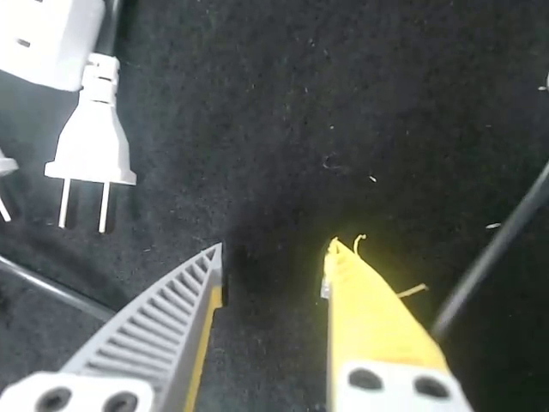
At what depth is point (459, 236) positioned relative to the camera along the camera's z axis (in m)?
0.121

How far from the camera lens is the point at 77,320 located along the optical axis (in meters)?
0.136

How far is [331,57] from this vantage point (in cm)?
11.7

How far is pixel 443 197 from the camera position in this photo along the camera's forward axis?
12.0cm

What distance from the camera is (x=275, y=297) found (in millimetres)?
128

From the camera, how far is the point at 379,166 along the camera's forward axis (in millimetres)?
120

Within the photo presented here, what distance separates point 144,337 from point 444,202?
93 mm

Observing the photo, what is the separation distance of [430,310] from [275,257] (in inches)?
2.03

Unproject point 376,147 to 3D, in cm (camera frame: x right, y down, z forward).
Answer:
(3.4, -1.6, 11.9)

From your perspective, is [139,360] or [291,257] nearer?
[139,360]

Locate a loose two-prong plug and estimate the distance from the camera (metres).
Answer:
(90, 146), 0.115 metres

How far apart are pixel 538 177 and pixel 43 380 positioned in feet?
0.445

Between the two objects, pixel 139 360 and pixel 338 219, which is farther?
pixel 338 219

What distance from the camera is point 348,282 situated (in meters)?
0.103

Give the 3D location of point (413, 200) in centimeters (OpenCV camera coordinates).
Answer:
(4.6, 0.0, 12.0)

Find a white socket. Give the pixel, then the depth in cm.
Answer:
(46, 39), 10.4 cm

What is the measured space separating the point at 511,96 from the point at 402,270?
0.198ft

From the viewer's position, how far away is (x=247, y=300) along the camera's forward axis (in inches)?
5.10
